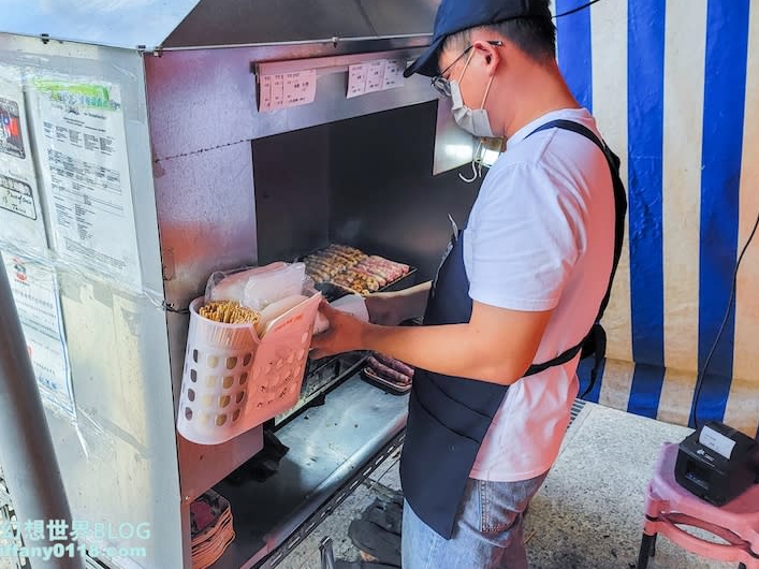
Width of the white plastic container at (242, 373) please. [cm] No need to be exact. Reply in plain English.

The white plastic container at (242, 373) has a width of 22 cm.

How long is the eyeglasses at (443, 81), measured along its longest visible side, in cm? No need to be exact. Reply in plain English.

The physical length of the eyeglasses at (443, 81) comes to roughly 14 cm.

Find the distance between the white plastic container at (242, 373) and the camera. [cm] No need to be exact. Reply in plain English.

Along the camera's viewing axis, the white plastic container at (242, 373) is 121 cm out.

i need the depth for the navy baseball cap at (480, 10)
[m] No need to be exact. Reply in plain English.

The z-distance from the camera to the navy baseball cap at (480, 10) is 1.24 m.

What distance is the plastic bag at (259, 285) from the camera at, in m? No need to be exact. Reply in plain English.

The estimated depth of the plastic bag at (259, 285) from the camera is 1.26 m.

